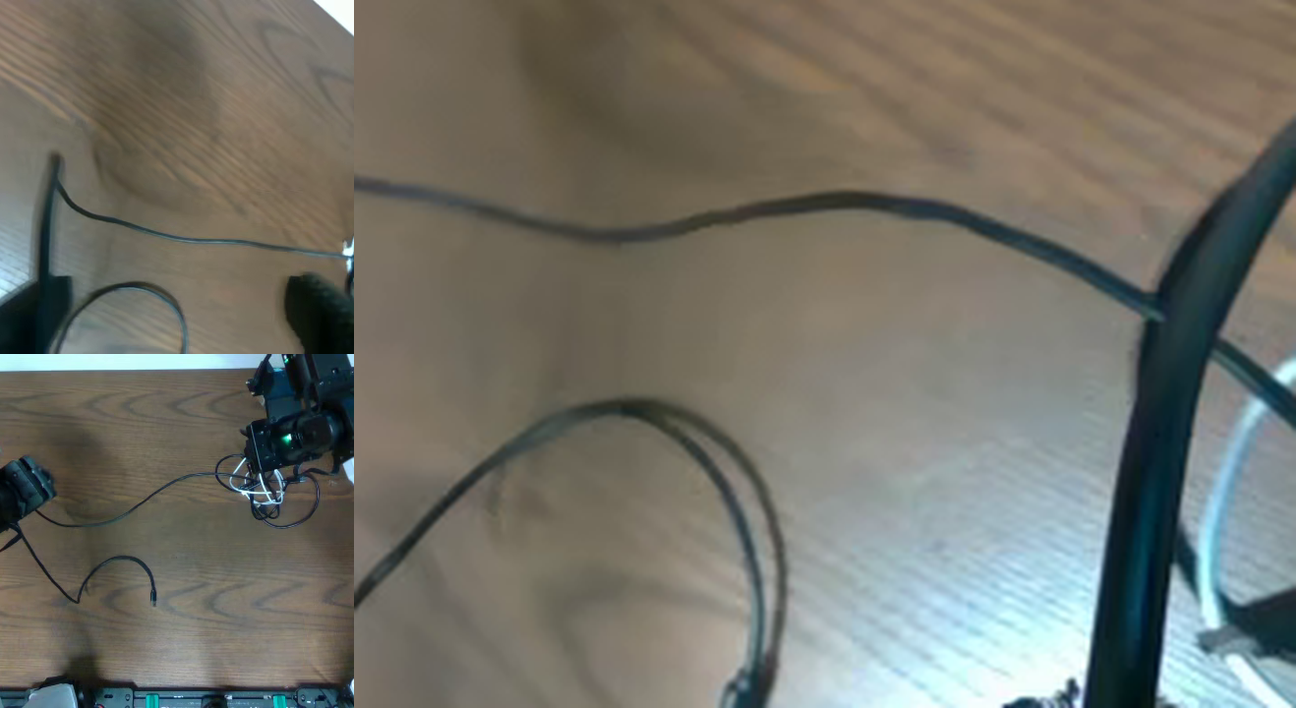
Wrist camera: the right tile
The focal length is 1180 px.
The nearer to the camera, of pixel (459, 160) and pixel (897, 687), is pixel (897, 687).
The depth at pixel (763, 565) is 17.6 inches.
From where the picture was taken, pixel (443, 272) is about 20.7 inches away.
By my estimate, pixel (922, 309) is 16.4 inches from the camera.
From where the picture was taken, pixel (528, 319) is about 19.8 inches away.
Measured from the camera, pixel (835, 608) is 17.1 inches away.
